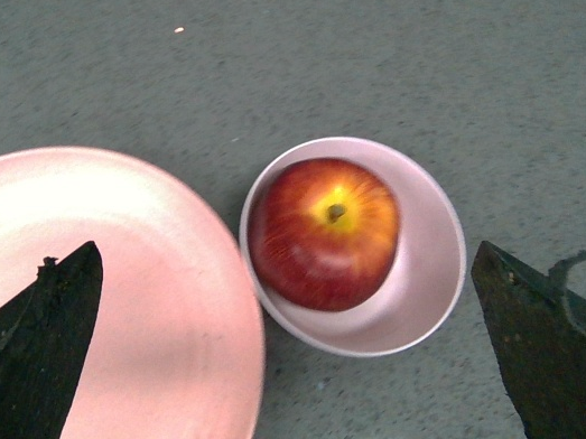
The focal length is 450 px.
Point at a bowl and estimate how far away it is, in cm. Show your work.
Location: (418, 293)
Edge pixels: (315, 140), (392, 352)
Size in the image = √((392 − 315)² + (352 − 140)²) = 226 px
Physical size ≈ 11.9 cm
Distance = focal length × physical size / size in the image = 450 × 11.9 / 226 = 23.7 cm
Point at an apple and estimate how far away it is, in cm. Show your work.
Location: (324, 223)
Edge pixels: (312, 308), (333, 158)
Size in the image = √((333 − 312)² + (308 − 158)²) = 151 px
Physical size ≈ 7.7 cm
Distance = focal length × physical size / size in the image = 450 × 7.7 / 151 = 22.9 cm
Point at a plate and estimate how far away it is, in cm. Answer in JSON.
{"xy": [175, 363], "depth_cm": 24.0}
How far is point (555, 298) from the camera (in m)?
0.079
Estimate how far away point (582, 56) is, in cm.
37.4
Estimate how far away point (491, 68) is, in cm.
35.9
